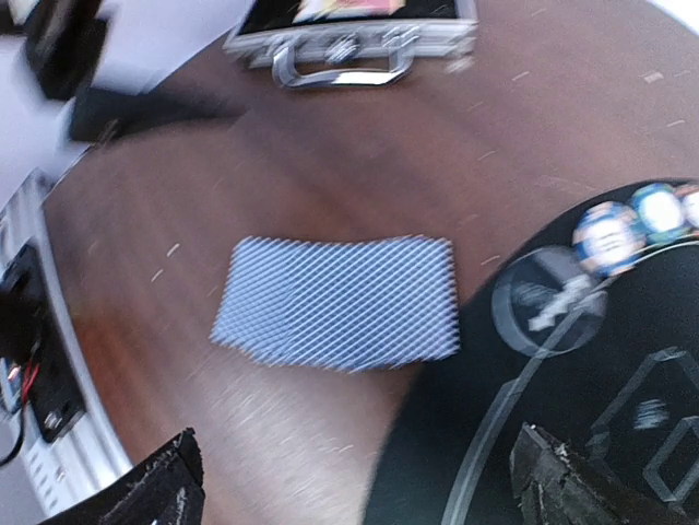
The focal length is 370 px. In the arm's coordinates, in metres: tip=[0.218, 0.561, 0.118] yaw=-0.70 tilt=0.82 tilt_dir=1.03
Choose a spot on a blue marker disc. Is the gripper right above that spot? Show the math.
Blue marker disc: pixel (607, 241)
Where the gripper would land: (392, 431)
Offset right in the picture ≈ 0.135 m
Offset up in the picture ≈ 0.093 m
Picture right, in the arm's axes = (cos(yaw), sin(yaw)) = (cos(-0.70), sin(-0.70)) = (0.765, -0.644)
Picture up, in the arm's axes = (-sin(yaw), cos(yaw)) = (0.644, 0.765)
Move = offset right × picture right + offset up × picture up = 0.135 × (0.765, -0.644) + 0.093 × (0.644, 0.765) = (0.163, -0.016) m
Goal = tip + move = (0.218, 0.561) + (0.163, -0.016) = (0.381, 0.545) m
Length of the move = √(0.163² + (-0.016)²) = 0.164 m
Lined up (within 0.02 m)? 0.164 ≥ 0.02, so no
